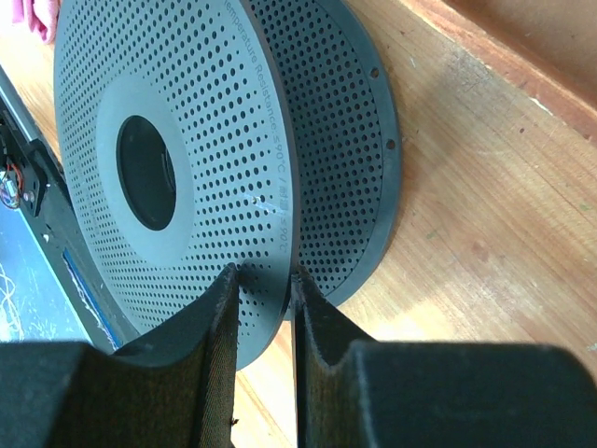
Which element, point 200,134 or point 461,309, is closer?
point 200,134

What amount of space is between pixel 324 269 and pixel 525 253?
0.095 metres

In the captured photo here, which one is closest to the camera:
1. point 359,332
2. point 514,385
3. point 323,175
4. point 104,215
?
point 514,385

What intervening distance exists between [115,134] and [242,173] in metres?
0.095

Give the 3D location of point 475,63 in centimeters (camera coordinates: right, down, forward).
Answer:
(6.6, -6.0, 15.1)

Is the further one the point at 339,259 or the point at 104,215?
the point at 104,215

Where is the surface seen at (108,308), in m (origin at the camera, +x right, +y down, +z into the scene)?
(-0.200, 0.089, 0.415)

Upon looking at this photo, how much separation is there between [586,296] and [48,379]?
0.558ft

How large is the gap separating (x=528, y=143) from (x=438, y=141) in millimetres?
32

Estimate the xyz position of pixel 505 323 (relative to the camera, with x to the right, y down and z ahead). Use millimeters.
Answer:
(85, 41, 167)

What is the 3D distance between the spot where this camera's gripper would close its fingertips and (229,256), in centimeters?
1.8

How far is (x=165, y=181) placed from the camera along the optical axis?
0.611ft

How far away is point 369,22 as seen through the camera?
0.564ft

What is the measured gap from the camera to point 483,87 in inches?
5.96

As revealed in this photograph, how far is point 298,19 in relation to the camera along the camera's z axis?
0.594ft

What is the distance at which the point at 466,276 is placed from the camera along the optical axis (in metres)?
0.173

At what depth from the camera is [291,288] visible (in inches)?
4.90

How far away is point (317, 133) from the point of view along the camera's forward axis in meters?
0.193

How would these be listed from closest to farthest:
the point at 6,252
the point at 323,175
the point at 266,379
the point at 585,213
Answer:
the point at 585,213 → the point at 323,175 → the point at 266,379 → the point at 6,252

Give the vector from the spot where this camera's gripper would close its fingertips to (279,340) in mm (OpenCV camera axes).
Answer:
(-2, 56, 109)

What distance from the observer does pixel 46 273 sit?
514 mm

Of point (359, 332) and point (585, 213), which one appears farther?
point (585, 213)

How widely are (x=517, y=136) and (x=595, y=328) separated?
0.245ft

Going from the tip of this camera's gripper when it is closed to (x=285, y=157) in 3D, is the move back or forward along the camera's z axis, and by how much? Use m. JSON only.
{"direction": "back", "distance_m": 0.027}

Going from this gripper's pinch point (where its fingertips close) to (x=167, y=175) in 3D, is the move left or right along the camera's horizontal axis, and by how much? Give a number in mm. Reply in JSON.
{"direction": "left", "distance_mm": 50}

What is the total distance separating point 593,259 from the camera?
0.469ft

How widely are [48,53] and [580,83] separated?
42.0 centimetres
